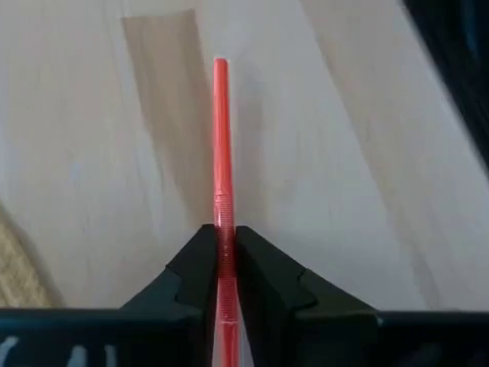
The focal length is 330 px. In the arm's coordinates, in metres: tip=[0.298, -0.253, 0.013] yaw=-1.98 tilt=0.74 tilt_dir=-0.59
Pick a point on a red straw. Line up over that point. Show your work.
Red straw: at (221, 222)
Spot straight below the gripper: (220, 252)
Error right in the image ≈ -0.004 m
Error up in the image ≈ 0.005 m
Image right, in the arm's axes = (cos(yaw), sin(yaw)) = (cos(-1.98), sin(-1.98)) = (-0.398, -0.917)
Image up, in the arm's axes = (-sin(yaw), cos(yaw)) = (0.917, -0.398)
Move = error right × image right + error up × image up = -0.004 × (-0.398, -0.917) + 0.005 × (0.917, -0.398) = (0.006, 0.002) m
Target = tip + move = (0.298, -0.253) + (0.006, 0.002) = (0.304, -0.251) m
Distance to move = √(0.006² + 0.002²) = 0.006 m
Lined up already (within 0.02 m)? 0.006 < 0.02, so yes
